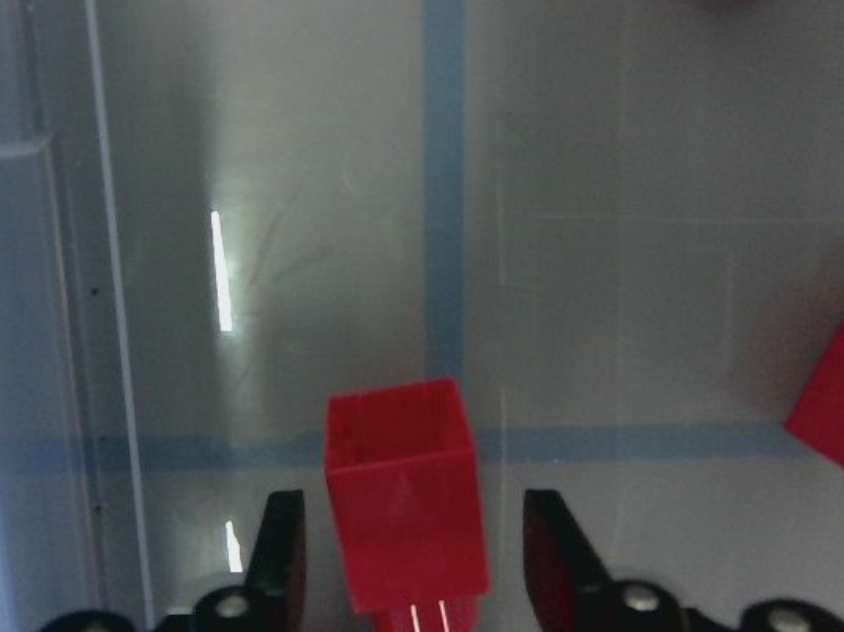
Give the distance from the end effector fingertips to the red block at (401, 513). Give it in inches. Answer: It's 0.4 inches.
